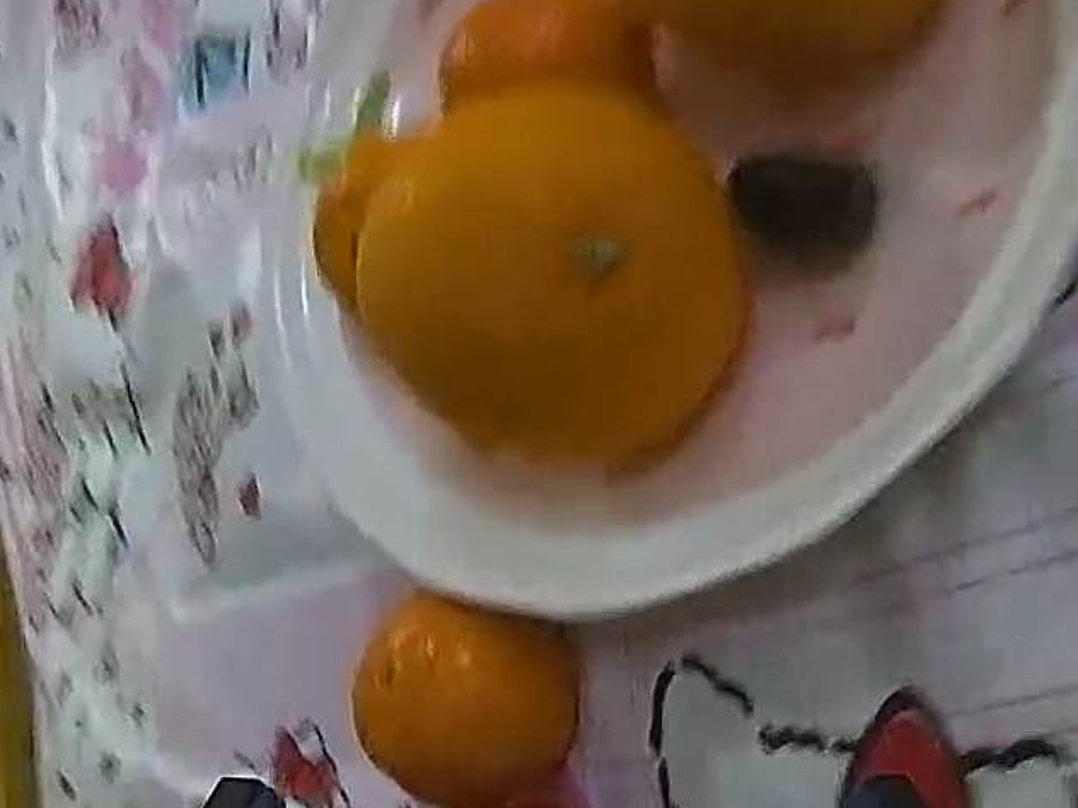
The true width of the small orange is 4 centimetres.
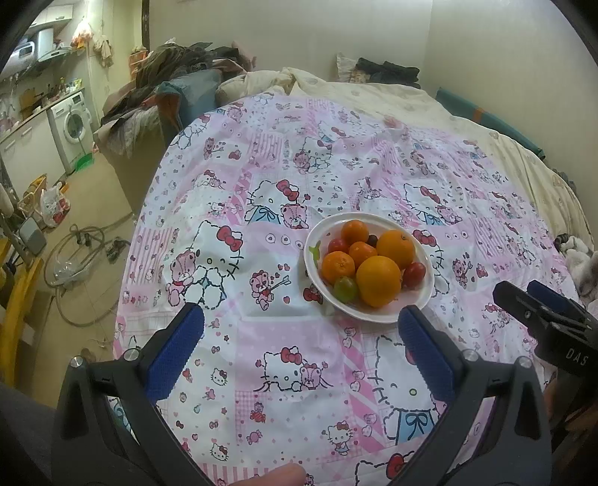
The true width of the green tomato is 3 centimetres.
